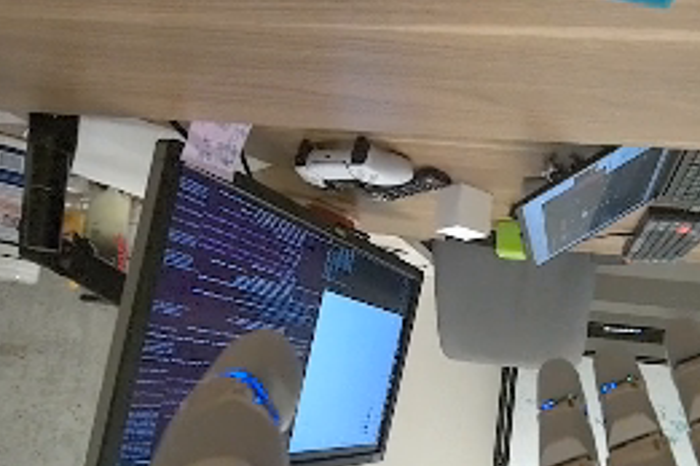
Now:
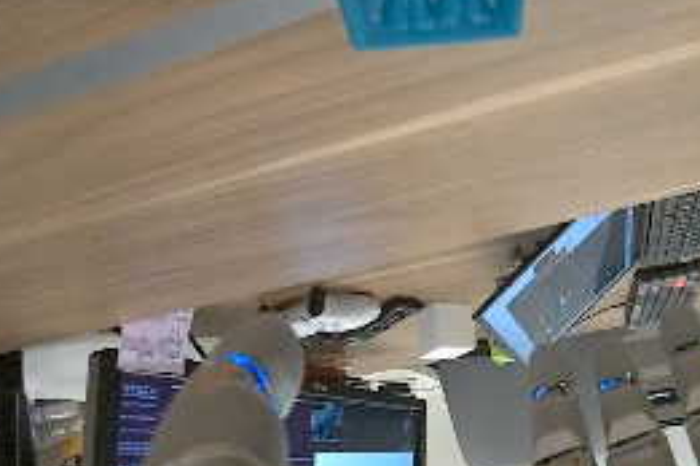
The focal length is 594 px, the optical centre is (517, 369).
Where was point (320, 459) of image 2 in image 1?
[327, 297]
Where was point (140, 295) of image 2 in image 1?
[229, 100]
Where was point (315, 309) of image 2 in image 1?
[358, 157]
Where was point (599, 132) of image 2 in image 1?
[674, 80]
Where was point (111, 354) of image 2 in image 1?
[176, 147]
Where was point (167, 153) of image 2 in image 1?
out of view
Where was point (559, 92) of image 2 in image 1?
[656, 40]
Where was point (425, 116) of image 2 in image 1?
[545, 26]
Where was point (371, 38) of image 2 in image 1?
out of view
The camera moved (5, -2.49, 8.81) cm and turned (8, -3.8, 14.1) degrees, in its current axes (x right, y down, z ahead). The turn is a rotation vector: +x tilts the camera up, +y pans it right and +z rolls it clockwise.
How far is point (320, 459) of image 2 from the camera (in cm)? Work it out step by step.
In image 1: (327, 297)
Lens distortion: small, but non-square pixels can throw off triangulation
Depth by eye ≈ 88.7 cm
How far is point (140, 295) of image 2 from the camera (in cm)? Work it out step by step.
In image 1: (229, 100)
Lens distortion: small, but non-square pixels can throw off triangulation
Depth by eye ≈ 50.0 cm
